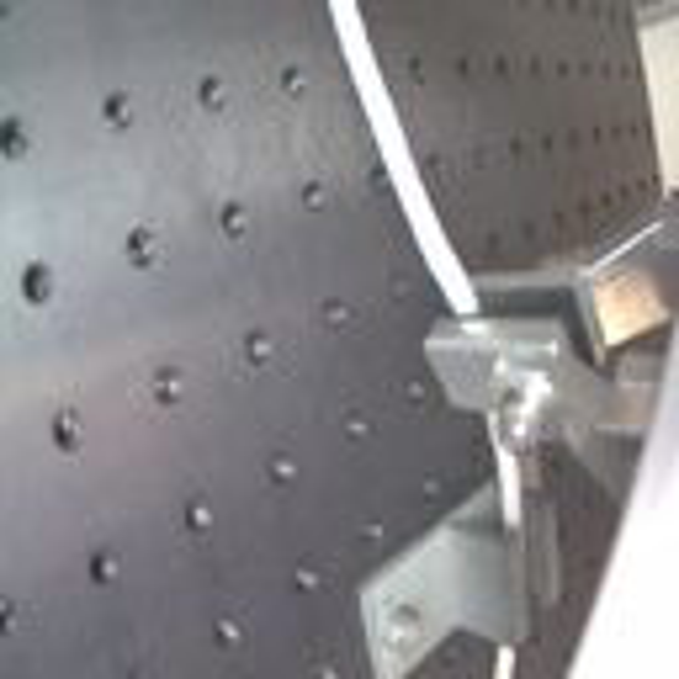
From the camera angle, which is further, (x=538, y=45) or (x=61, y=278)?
(x=538, y=45)

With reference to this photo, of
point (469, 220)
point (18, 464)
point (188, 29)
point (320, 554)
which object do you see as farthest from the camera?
point (469, 220)

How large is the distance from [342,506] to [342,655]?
32 mm

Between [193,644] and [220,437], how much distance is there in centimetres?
3.7

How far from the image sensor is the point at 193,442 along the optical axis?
4.78 inches

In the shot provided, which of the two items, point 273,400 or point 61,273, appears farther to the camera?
point 273,400

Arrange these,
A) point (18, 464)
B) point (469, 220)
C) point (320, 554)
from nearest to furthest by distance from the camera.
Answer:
point (18, 464) → point (320, 554) → point (469, 220)

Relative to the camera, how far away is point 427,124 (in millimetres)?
167

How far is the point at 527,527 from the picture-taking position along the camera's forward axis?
0.564 ft

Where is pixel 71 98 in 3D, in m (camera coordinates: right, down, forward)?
(-0.055, -0.038, 0.105)

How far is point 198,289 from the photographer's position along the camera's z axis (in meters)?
0.123

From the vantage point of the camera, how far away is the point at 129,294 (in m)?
0.113

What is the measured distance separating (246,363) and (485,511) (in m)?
0.095

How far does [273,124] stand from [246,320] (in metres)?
0.037

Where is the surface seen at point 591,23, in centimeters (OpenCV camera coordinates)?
(12.6, -11.6, 23.9)

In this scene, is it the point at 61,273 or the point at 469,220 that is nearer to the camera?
the point at 61,273

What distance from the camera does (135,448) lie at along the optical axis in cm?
11.3

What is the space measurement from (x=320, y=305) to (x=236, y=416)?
32mm

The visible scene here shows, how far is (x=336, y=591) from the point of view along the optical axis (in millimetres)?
145

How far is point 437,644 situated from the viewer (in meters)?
0.170

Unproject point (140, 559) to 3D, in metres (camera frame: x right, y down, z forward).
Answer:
(-0.042, 0.036, 0.113)

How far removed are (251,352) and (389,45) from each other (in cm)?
8.2

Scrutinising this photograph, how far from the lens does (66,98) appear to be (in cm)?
10.4
